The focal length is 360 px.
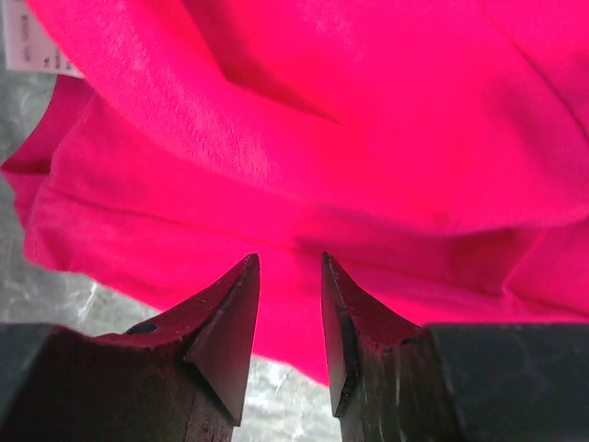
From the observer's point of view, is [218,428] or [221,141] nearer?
[218,428]

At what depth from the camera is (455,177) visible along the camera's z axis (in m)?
0.129

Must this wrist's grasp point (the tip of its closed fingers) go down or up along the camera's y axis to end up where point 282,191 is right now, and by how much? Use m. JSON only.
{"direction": "up", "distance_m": 0.028}

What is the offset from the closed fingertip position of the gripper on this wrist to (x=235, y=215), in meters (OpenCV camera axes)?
(-0.027, -0.020, 0.025)

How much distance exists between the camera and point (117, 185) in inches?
6.98

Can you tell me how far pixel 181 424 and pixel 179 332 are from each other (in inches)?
0.65

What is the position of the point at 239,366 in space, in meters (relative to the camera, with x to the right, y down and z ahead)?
(-0.019, 0.045, 0.110)

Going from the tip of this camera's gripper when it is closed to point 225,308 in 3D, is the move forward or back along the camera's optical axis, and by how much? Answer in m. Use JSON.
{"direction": "back", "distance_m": 0.058}

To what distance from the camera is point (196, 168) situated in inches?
6.64

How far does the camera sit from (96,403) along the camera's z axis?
0.137 feet

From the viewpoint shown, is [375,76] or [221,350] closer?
[221,350]

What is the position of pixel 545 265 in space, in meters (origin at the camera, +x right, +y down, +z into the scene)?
(0.096, 0.018, 0.141)

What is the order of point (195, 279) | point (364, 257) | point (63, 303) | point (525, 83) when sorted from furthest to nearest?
point (63, 303) → point (195, 279) → point (364, 257) → point (525, 83)

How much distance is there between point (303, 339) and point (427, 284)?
68 millimetres

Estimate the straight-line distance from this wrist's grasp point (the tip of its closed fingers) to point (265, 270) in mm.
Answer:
33

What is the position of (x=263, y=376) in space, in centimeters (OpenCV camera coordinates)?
(-2.3, 9.5, 21.9)

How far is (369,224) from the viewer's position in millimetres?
152

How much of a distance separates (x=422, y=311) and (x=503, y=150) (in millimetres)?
78

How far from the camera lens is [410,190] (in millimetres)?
131

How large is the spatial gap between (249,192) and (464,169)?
9.1 cm

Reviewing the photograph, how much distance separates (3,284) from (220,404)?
0.866ft

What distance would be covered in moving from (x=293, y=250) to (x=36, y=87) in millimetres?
159

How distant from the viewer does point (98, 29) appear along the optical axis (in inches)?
4.45

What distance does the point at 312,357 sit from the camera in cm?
18.5

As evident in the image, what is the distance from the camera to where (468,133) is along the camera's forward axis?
0.126 metres

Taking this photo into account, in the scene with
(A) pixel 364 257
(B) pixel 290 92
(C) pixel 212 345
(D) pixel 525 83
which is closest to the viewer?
(C) pixel 212 345

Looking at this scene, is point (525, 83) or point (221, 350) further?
point (525, 83)
